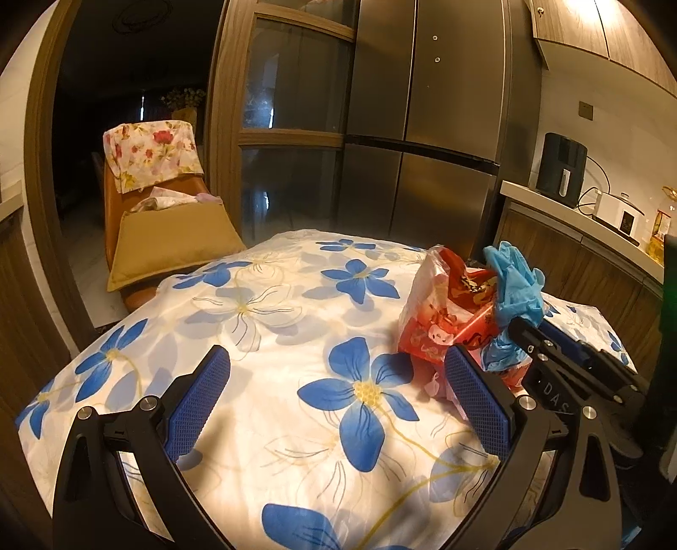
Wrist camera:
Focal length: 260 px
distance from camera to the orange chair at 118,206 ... 63.7 centimeters.
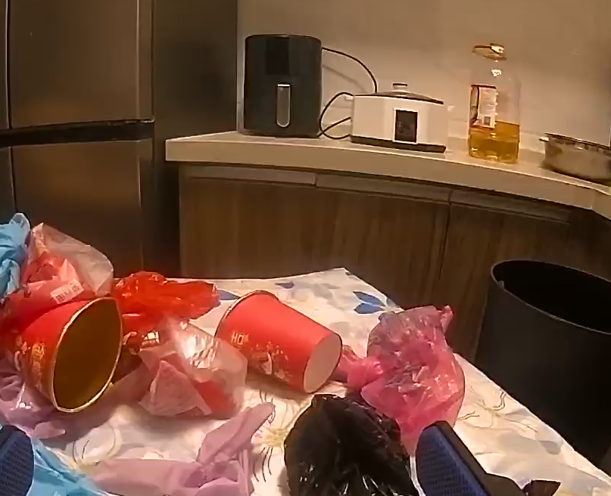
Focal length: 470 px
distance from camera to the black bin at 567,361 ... 38.7 centimeters.
